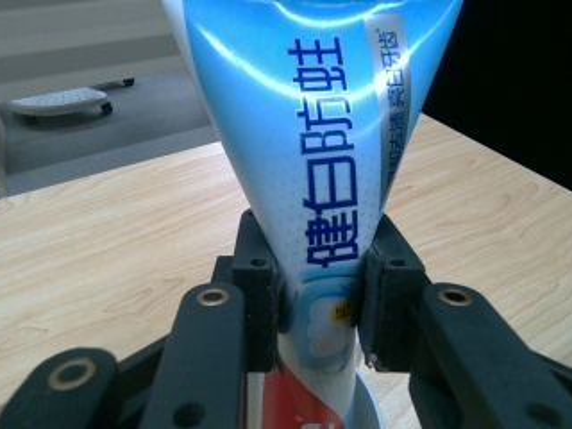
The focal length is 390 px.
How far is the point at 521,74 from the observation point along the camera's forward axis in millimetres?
865

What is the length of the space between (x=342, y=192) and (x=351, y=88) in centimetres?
2.0

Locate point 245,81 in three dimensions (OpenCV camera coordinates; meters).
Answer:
(-0.008, -0.025, 0.073)

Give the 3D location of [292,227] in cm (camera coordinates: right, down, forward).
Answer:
(0.1, 0.3, 8.1)

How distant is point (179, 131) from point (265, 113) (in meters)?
1.78

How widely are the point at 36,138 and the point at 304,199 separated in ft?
6.54

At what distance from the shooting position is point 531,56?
0.83 meters

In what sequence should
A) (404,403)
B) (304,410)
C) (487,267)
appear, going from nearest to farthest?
(304,410)
(404,403)
(487,267)

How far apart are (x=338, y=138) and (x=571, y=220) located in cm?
38.3

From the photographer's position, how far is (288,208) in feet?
0.26

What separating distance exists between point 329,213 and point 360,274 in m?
0.02

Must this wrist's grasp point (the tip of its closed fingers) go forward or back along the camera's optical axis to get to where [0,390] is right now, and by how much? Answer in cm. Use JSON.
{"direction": "forward", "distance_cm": 11.7}

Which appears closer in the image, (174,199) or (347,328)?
(347,328)

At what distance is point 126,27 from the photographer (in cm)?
128.7

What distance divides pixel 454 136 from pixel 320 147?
0.46 meters

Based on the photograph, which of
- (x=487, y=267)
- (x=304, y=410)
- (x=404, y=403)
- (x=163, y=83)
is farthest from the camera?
(x=163, y=83)

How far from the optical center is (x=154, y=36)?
135.3 cm

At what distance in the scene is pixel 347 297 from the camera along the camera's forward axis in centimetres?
8.8

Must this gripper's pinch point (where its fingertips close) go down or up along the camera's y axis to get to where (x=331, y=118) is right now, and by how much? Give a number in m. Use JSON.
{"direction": "up", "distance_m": 0.026}

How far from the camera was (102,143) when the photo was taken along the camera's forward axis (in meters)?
1.66

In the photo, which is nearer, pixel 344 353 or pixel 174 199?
pixel 344 353

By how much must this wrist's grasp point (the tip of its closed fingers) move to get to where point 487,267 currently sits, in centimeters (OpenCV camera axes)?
(15.6, 3.5, 20.4)

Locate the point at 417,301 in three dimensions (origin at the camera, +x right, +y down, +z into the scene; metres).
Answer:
(0.027, 0.018, 0.080)

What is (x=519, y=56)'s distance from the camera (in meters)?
0.85

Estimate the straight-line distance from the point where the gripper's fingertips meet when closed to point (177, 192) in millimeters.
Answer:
301

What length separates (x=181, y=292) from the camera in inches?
11.49

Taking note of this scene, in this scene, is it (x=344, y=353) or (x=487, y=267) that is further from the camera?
(x=487, y=267)
